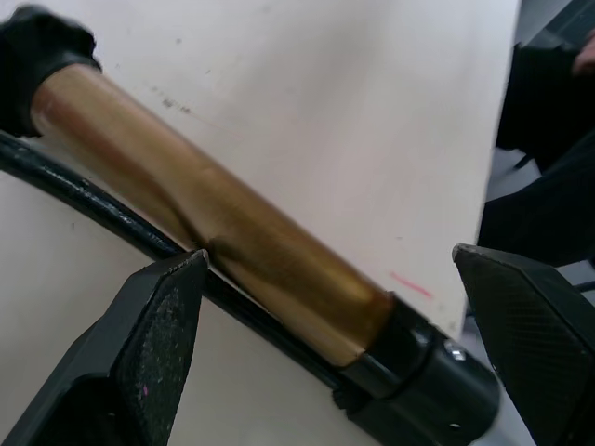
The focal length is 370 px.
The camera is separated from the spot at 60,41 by 105 millimeters.
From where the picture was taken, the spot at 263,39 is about 207 millimeters away.
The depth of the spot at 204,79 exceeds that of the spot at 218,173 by 74 millimeters.
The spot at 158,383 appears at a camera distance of 67 millimeters.
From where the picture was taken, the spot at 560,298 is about 65 millimeters away.
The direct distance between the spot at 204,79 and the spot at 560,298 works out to 170 millimeters.
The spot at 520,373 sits 73 millimeters from the camera.
